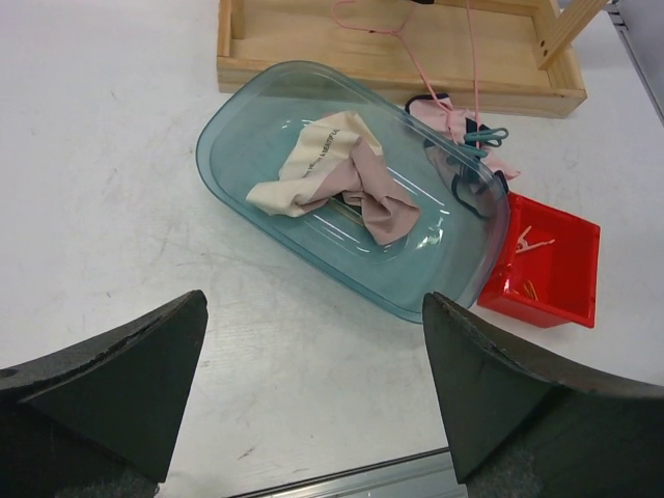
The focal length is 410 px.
[request] What's the range from the camera to the spot at column 108, row 52? Measure in centimetres. Roughly is fine.
[reply] about 56cm
[request] Report the depth value at the spot at column 357, row 462. Measure in centimetres. Roughly is fine.
[reply] about 45cm
[request] Is the distance from the camera to the spot at column 26, row 439 greater than the distance to the spot at column 414, row 361? (yes/no)
[reply] no
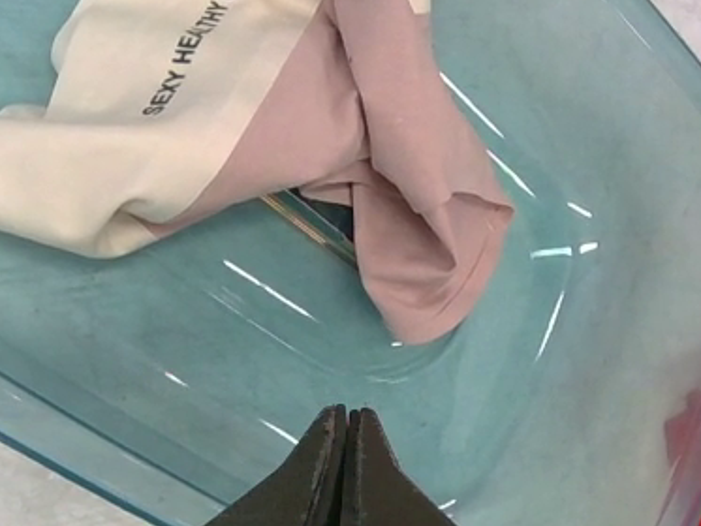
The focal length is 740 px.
[request] What's the range from the camera to the spot at column 277, row 335? Measure in centimetres. Roughly is fine.
[reply] about 30cm
[request] Report the depth value at the spot at column 160, row 188. Measure in centimetres. Roughly is fine.
[reply] about 22cm
[request] Is the distance from the camera to the spot at column 36, row 331 greater than the distance to the spot at column 0, row 380? (yes/no)
[reply] yes
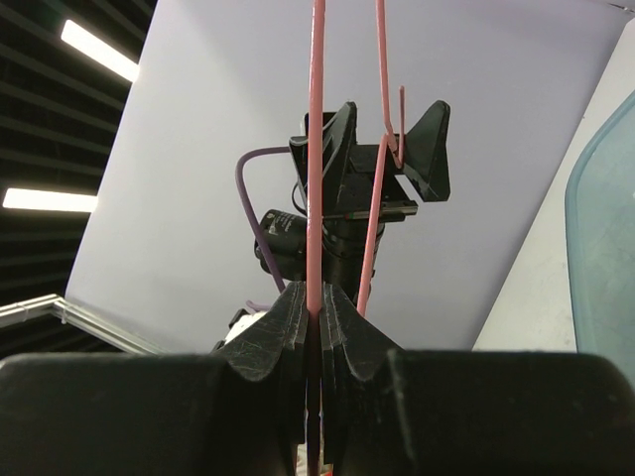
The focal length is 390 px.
[request] What's the range from the camera to the spot at column 77, row 176? Measure in centimetres. Roughly is fine.
[reply] about 243cm
[request] Report the depth value at the spot at column 393, row 66. Measure in centimetres. Roughly is fine.
[reply] about 79cm
[request] Is the distance from the camera to the spot at column 38, row 205 greater than the distance to the spot at column 426, row 127? (yes/no)
[reply] yes
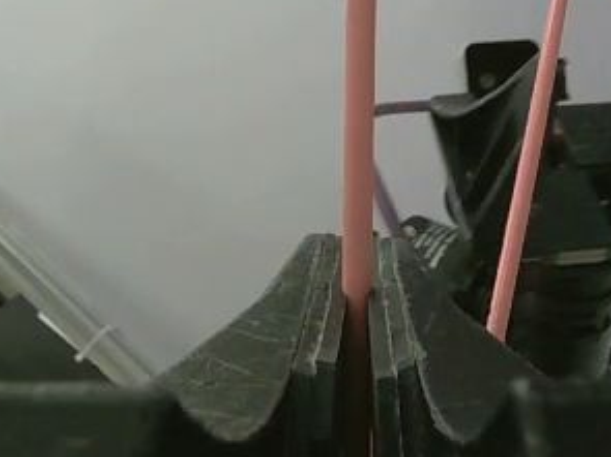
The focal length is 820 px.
[request] What's the range from the camera to the spot at column 328, row 214? Measure in centimetres. Roughly is fine.
[reply] about 86cm
[request] Report the depth value at the spot at column 117, row 350. Measure in centimetres. Roughly is fine.
[reply] about 90cm
[request] Is the distance from the camera to the spot at column 473, row 352 greater than the distance to the spot at column 394, row 40? (yes/no)
[reply] no
